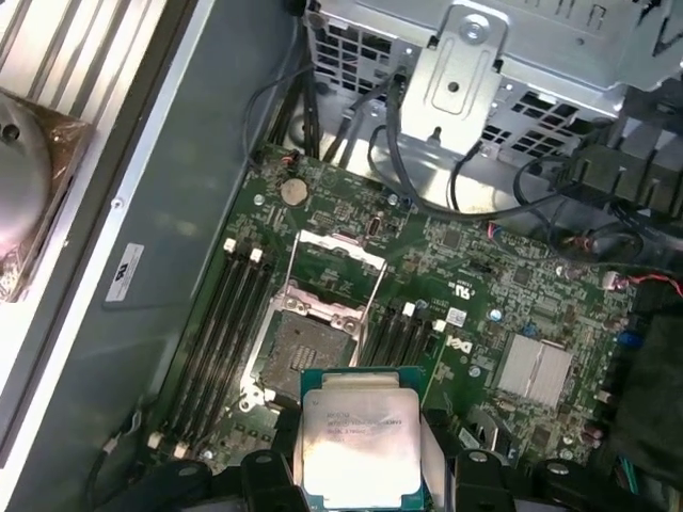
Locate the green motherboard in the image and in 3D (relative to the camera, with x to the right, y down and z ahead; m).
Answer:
(480, 268), at (0.104, 0.006, 0.311)

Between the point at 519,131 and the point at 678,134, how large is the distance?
91mm

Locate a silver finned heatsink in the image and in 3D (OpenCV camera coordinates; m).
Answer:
(536, 369), at (0.140, 0.077, 0.299)

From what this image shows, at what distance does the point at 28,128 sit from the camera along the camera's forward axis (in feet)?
1.062

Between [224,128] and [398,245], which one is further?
[398,245]

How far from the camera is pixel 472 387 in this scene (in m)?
0.308

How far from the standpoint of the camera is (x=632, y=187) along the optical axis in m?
0.242

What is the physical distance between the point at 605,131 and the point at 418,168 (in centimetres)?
12.9

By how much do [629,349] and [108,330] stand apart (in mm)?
336

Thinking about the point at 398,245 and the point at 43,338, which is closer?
the point at 43,338

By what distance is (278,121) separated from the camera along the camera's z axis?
0.338 metres

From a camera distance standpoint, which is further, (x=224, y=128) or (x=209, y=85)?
(x=224, y=128)

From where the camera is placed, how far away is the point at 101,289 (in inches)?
7.58

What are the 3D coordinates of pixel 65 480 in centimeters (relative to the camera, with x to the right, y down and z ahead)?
(-14.9, 12.0, 22.9)

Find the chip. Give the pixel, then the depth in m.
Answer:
(362,449), 0.152 m

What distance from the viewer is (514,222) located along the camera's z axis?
328mm

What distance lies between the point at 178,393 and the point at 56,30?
12.57 inches

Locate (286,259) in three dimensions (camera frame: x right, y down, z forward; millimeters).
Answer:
(-39, -1, 317)

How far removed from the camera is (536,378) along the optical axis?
0.976 feet

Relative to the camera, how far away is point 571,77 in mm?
241
